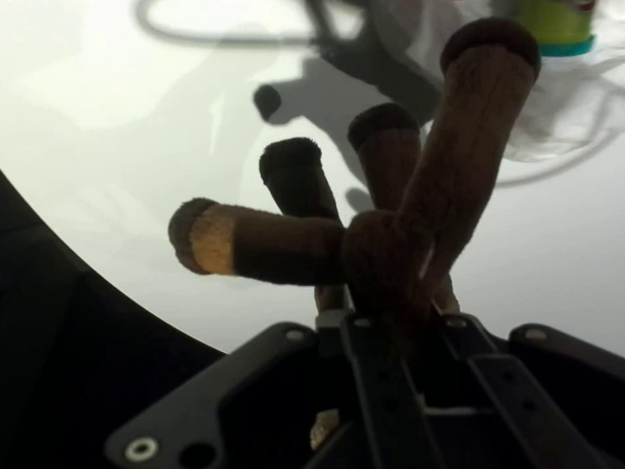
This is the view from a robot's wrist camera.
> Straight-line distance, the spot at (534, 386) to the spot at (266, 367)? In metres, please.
0.055 metres.
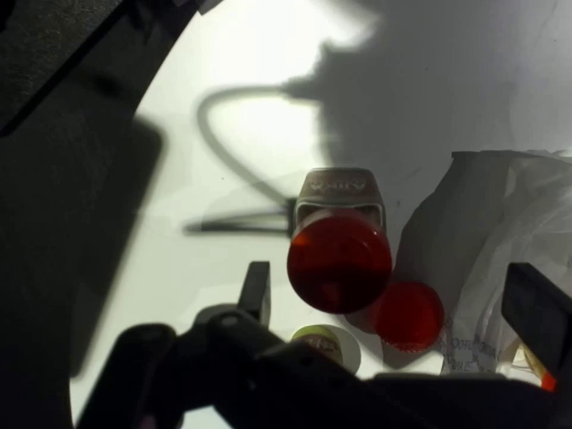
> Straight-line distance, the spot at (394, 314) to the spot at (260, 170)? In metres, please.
0.123 metres.
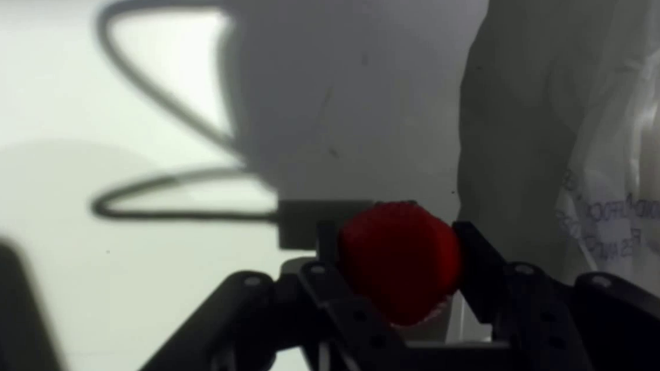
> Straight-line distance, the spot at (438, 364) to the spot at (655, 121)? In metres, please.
0.116 metres.
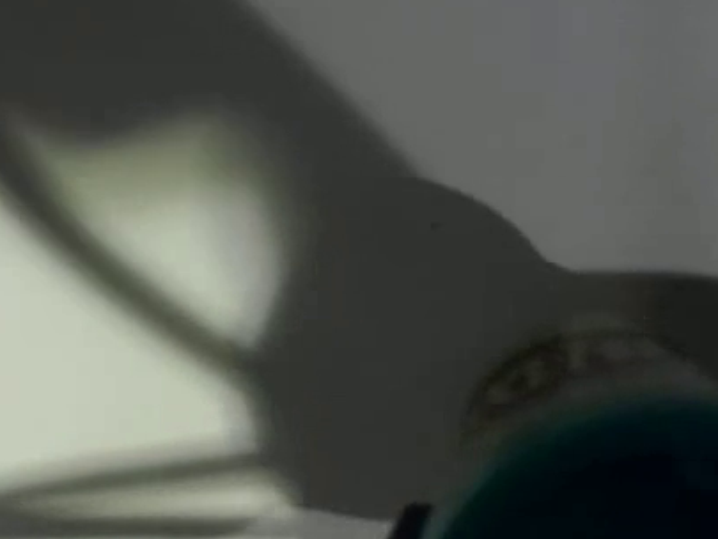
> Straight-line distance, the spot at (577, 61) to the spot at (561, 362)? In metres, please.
0.040 metres.
